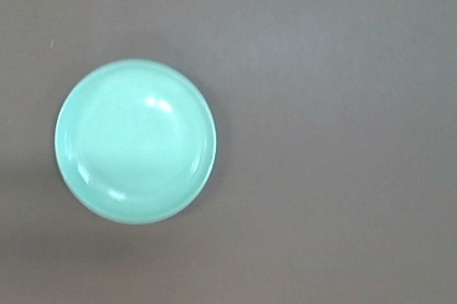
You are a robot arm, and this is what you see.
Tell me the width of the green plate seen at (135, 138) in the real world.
It measures about 20 centimetres.
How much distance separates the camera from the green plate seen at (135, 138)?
Roughly 61 centimetres from the viewpoint.
